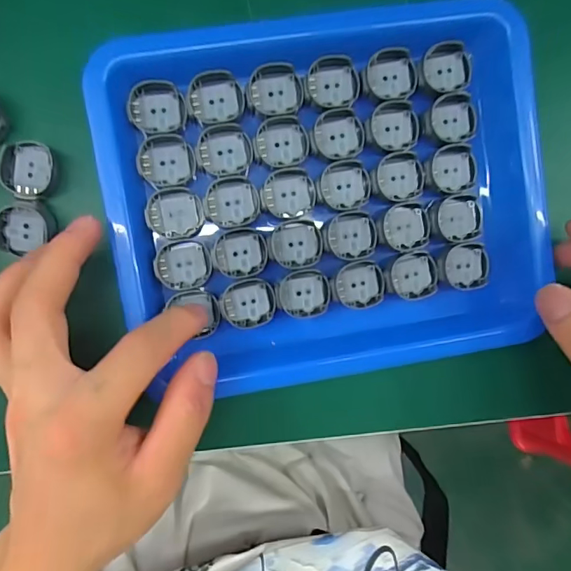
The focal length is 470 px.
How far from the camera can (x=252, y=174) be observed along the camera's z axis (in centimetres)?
24.4

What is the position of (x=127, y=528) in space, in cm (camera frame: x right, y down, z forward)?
(-6.8, 10.5, 20.0)

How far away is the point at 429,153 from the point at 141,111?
152mm

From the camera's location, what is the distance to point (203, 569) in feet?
0.869

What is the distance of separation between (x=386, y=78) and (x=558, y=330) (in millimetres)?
153

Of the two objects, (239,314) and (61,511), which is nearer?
(61,511)

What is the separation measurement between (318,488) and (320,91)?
0.902ft

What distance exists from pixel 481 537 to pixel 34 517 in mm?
1149

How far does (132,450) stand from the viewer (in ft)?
0.648

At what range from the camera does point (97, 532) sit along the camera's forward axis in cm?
19.1

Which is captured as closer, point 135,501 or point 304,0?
point 135,501

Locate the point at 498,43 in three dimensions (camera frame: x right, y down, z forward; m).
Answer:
(0.108, -0.123, 0.243)

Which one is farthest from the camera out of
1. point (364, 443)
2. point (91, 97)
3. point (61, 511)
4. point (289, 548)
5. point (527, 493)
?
point (527, 493)

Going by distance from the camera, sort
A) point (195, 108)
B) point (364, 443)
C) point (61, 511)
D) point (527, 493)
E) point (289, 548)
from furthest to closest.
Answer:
point (527, 493) > point (364, 443) > point (289, 548) > point (195, 108) > point (61, 511)

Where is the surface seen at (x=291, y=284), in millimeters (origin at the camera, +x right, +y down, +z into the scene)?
(3, 0, 250)

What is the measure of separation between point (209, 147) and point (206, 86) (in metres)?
0.030

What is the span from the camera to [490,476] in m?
1.062

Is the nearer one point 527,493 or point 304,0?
point 304,0

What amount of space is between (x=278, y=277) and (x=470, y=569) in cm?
109.5

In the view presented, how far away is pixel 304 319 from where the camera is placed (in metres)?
0.251

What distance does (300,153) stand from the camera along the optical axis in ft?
0.808

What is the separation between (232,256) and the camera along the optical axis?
0.808 feet

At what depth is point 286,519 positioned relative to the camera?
0.327 metres
